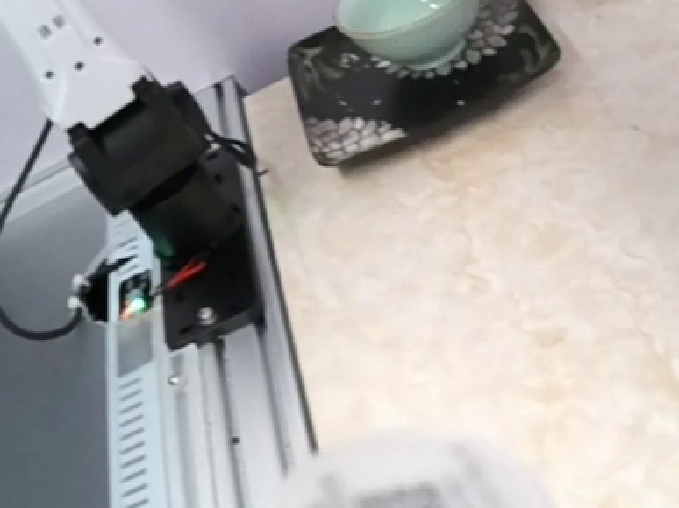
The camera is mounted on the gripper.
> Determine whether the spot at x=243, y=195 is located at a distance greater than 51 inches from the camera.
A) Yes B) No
B) No
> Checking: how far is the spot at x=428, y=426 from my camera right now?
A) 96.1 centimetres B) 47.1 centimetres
B) 47.1 centimetres
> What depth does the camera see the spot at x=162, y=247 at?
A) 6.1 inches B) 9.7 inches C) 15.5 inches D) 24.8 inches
D) 24.8 inches
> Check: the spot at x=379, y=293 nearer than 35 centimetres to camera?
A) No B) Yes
A) No
